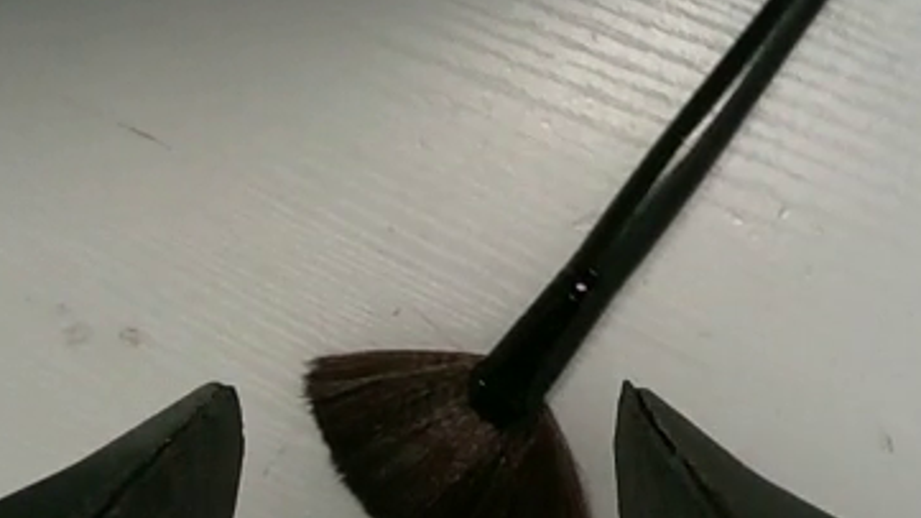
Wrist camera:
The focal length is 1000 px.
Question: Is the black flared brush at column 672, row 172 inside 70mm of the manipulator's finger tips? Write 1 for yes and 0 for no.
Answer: 0

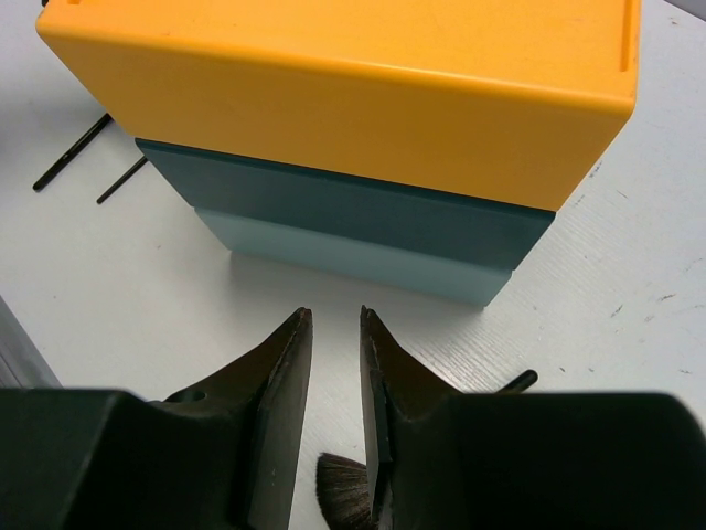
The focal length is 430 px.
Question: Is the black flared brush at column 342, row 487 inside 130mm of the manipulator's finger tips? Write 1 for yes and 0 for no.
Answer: 0

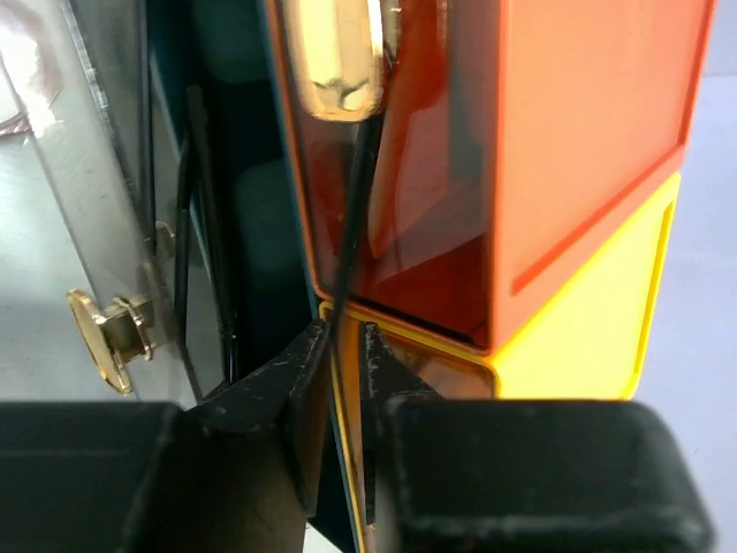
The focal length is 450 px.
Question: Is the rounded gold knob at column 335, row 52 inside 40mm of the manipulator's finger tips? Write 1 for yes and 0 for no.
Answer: 0

